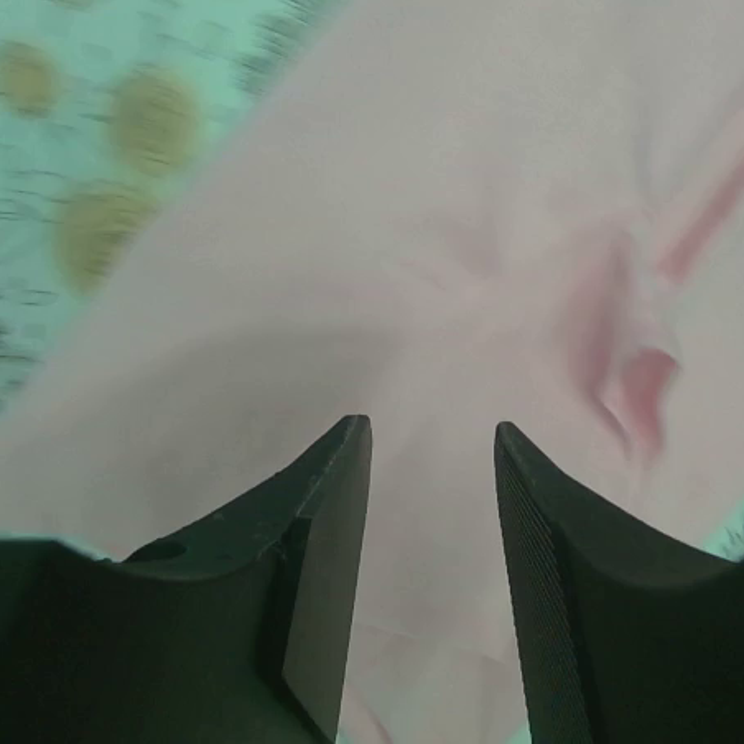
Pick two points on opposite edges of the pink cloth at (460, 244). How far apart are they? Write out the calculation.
Physical size ≈ 22.9 cm
Edge pixels: (284, 82), (737, 499)
Size in pixels = √((737 − 284)² + (499 − 82)²) = 616 px
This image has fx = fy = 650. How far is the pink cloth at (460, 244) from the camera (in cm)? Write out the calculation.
Distance from the camera = focal length × physical size ÷ size in pixels = 650 × 22.9 ÷ 616 = 24.2 cm
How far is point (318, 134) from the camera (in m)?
0.207
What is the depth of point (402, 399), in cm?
23.2
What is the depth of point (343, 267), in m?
0.219
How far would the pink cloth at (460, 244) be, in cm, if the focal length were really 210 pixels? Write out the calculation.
Distance from the camera = focal length × physical size ÷ size in pixels = 210 × 22.9 ÷ 616 = 7.8 cm
